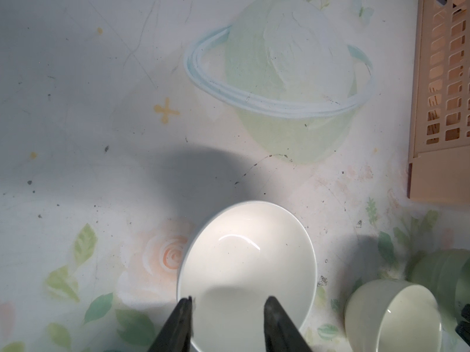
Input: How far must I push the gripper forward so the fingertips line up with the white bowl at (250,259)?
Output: 94 millimetres
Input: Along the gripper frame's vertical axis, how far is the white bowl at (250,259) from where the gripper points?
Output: Down by 71 millimetres
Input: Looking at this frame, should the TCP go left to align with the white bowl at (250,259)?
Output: No
